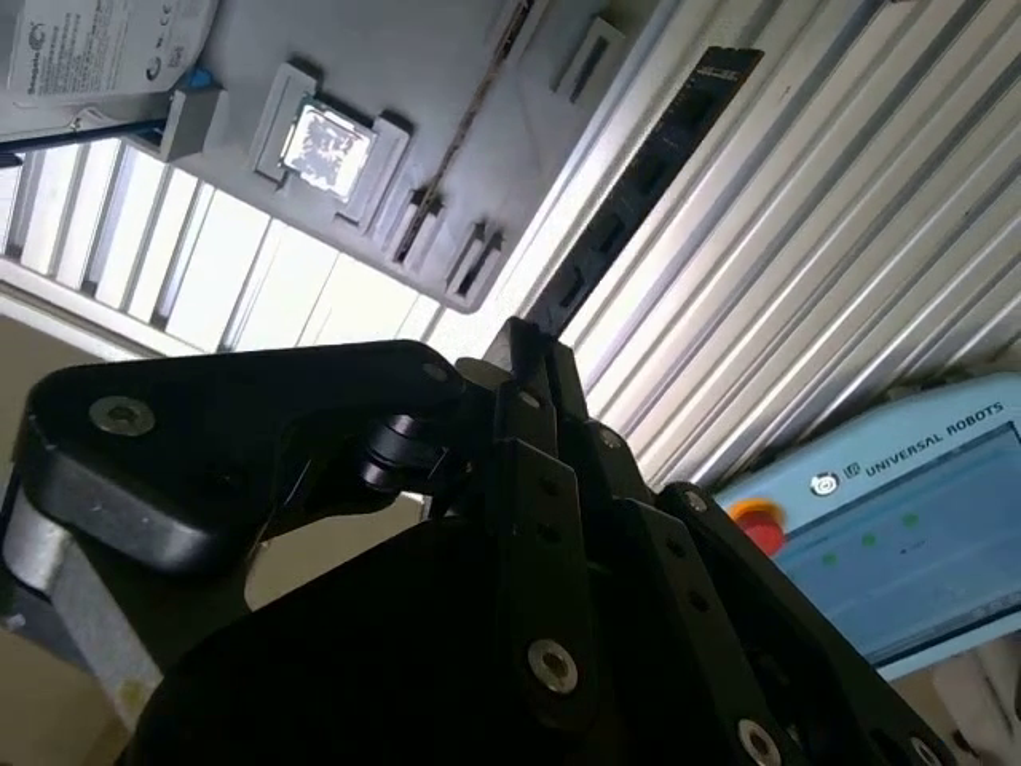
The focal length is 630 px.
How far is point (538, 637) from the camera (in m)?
0.065
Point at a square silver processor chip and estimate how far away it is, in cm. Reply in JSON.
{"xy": [327, 147], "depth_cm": 30.0}
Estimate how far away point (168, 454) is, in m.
0.070
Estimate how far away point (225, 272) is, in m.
0.349
